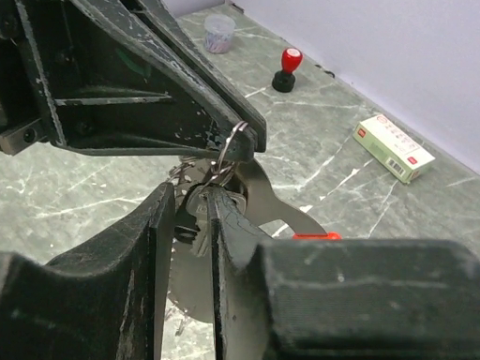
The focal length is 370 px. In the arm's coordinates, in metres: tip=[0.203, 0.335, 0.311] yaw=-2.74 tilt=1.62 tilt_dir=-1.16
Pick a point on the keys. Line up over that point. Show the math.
Keys: at (199, 206)
Where the gripper would land: (195, 198)
Gap right in the picture ~ 0.002 m
Gap up in the picture ~ -0.003 m
Picture right, in the arm's axes = (cos(yaw), sin(yaw)) = (cos(-2.74), sin(-2.74)) = (-0.920, -0.391)
Picture up, in the arm's axes = (-sin(yaw), cos(yaw)) = (0.391, -0.920)
Move = gap right * picture right + gap up * picture up = 0.002 * (-0.920, -0.391) + (-0.003) * (0.391, -0.920) = (-0.003, 0.002) m
Goal = tip + move = (0.203, 0.335) + (-0.003, 0.002) = (0.200, 0.337) m
Length of the move = sqrt((-0.003)**2 + 0.002**2) = 0.004 m
Lined up before moving (within 0.02 m)? 0.004 < 0.02, so yes
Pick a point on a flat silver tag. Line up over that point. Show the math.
Flat silver tag: at (268, 196)
Where the gripper would land: (195, 198)
Gap right in the picture ~ 0.032 m
Gap up in the picture ~ 0.003 m
Picture right, in the arm's axes = (cos(yaw), sin(yaw)) = (cos(-2.74), sin(-2.74)) = (-0.920, -0.391)
Picture up, in the arm's axes = (-sin(yaw), cos(yaw)) = (0.391, -0.920)
Move = gap right * picture right + gap up * picture up = 0.032 * (-0.920, -0.391) + 0.003 * (0.391, -0.920) = (-0.028, -0.015) m
Goal = tip + move = (0.203, 0.335) + (-0.028, -0.015) = (0.175, 0.320) m
Length of the move = sqrt((-0.028)**2 + (-0.015)**2) = 0.032 m
Lined up before moving (within 0.02 m)? 0.032 >= 0.02, so no
